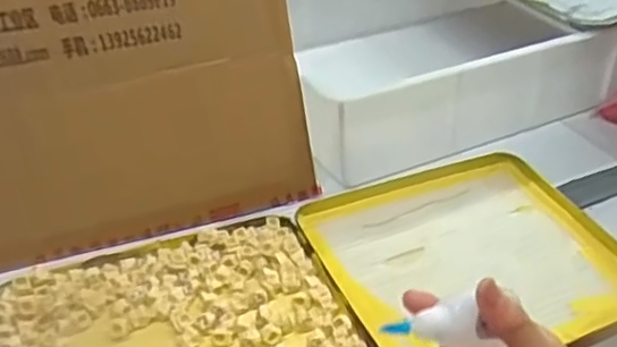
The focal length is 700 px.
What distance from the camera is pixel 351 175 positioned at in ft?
2.19

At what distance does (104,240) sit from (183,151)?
0.10 meters

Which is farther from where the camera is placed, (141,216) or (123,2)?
(141,216)

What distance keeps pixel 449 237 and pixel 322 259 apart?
0.383 feet

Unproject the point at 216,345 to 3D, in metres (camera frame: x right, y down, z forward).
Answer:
(-0.064, 0.125, 0.509)

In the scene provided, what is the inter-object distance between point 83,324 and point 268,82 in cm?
25.2

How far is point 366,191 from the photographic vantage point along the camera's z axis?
676mm

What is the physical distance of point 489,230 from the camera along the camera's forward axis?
0.62 m

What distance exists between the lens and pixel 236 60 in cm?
62.5

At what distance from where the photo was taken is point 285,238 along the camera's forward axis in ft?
1.96

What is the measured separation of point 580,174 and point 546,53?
0.14 m

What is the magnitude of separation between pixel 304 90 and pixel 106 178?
18.4 centimetres

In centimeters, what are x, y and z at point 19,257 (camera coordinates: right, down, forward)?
(-22.8, 7.2, 60.6)

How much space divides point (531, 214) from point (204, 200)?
0.971 ft

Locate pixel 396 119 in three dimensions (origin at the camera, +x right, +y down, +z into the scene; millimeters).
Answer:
(83, -47, 649)

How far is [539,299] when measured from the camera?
54.5 centimetres

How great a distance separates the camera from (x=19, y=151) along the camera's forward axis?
587mm

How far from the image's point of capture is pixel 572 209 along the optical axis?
0.61 meters

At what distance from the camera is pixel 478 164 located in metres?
0.69
